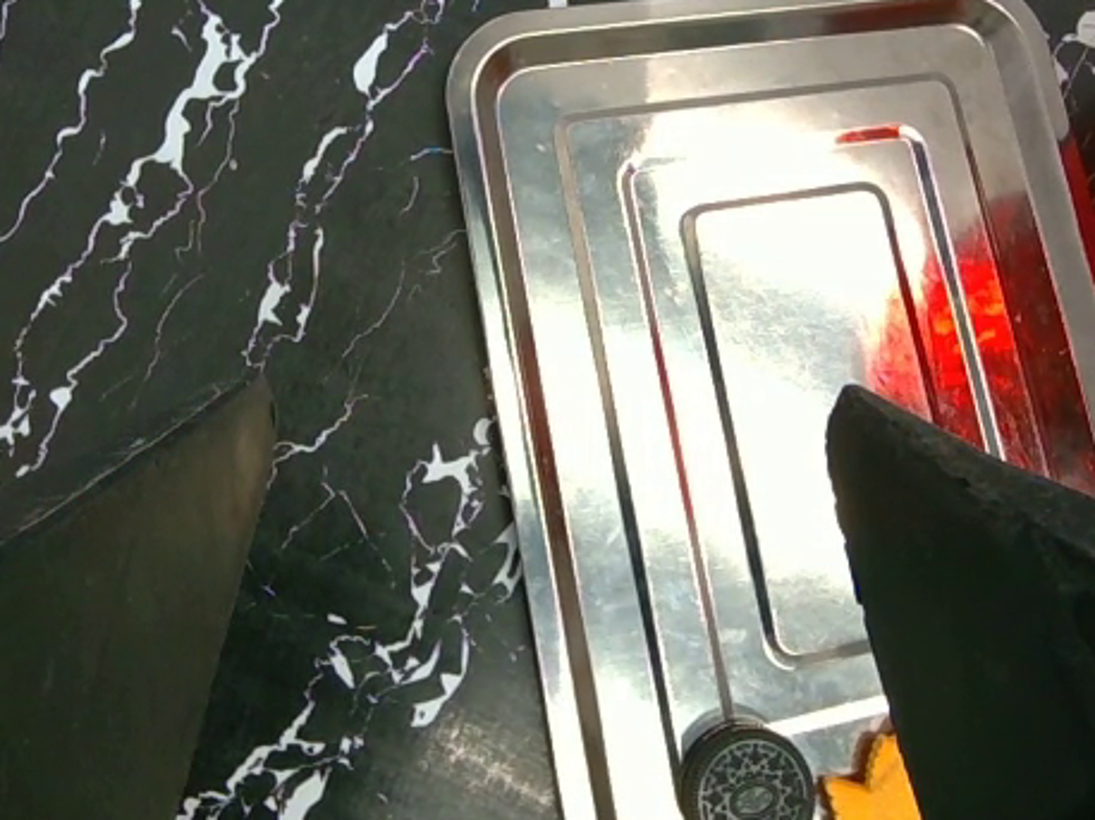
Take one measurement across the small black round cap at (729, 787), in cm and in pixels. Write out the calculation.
Actual span ≈ 4.6 cm
Opposite edges: (680, 787), (811, 787)
Span in pixels = 811 - 680 = 131 px
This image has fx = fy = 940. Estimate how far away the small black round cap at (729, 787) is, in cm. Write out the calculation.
Distance = focal length · actual span / span in pixels = 940 · 4.6 / 131 = 33.0 cm
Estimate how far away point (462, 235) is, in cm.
35.8
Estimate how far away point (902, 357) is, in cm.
37.2
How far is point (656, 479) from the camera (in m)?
0.35
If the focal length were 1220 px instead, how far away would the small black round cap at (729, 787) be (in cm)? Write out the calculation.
Distance = focal length · actual span / span in pixels = 1220 · 4.6 / 131 = 42.8 cm
